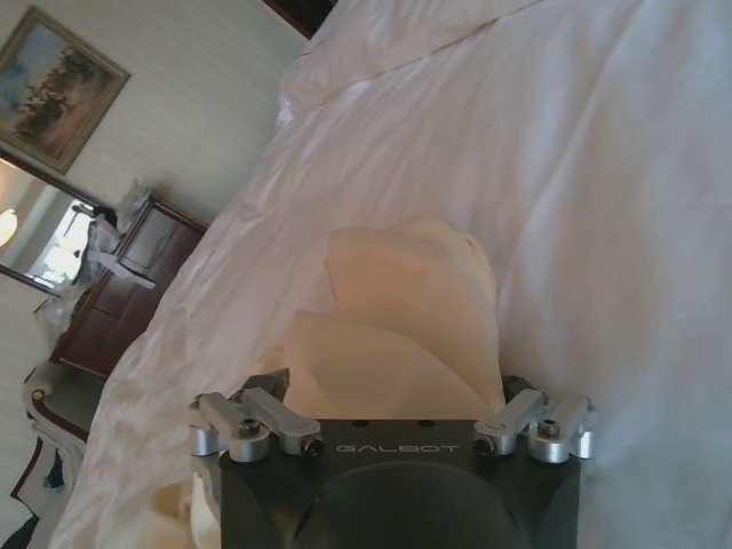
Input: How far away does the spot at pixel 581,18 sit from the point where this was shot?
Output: about 0.9 feet
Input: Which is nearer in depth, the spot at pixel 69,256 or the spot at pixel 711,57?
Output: the spot at pixel 711,57
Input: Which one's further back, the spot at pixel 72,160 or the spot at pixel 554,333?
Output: the spot at pixel 72,160
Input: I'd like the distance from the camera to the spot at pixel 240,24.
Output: about 10.3 feet
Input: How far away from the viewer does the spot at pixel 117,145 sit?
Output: about 9.9 feet
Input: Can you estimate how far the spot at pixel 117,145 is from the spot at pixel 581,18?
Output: about 11.1 feet
